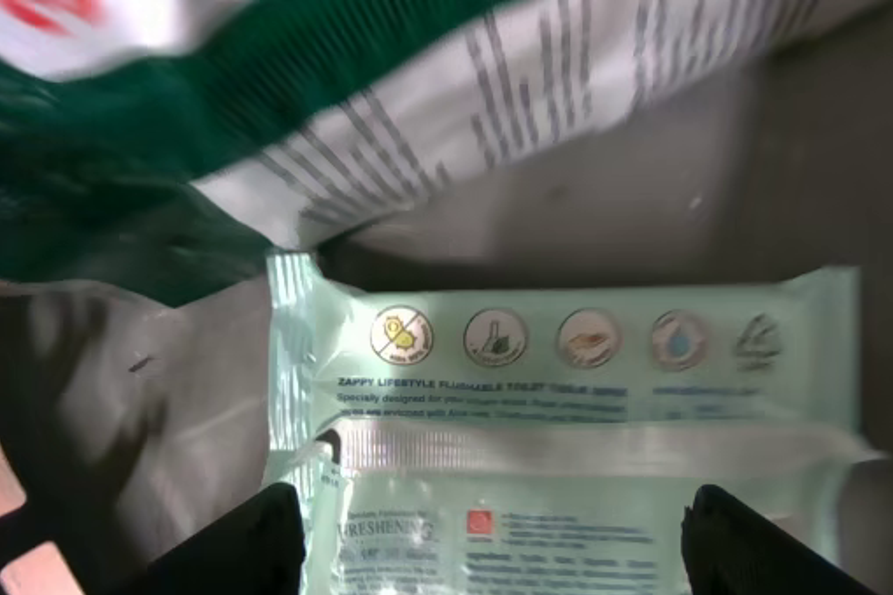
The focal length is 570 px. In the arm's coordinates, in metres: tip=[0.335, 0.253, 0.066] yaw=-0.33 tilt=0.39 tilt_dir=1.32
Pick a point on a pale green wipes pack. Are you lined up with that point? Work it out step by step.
Pale green wipes pack: pixel (478, 523)
Spot straight below the gripper: (489, 458)
Error right in the picture ≈ -0.002 m
Error up in the picture ≈ -0.015 m
Picture right, in the arm's axes = (cos(yaw), sin(yaw)) = (cos(-0.33), sin(-0.33)) = (0.946, -0.324)
Picture up, in the arm's axes = (-sin(yaw), cos(yaw)) = (0.324, 0.946)
Move = error right × picture right + error up × picture up = -0.002 × (0.946, -0.324) + (-0.015) × (0.324, 0.946) = (-0.007, -0.014) m
New position = tip + move = (0.335, 0.253) + (-0.007, -0.014) = (0.328, 0.239) m
Distance to move = √((-0.007)² + (-0.014)²) = 0.016 m
Lined up (within 0.02 m)? 0.016 < 0.02, so yes
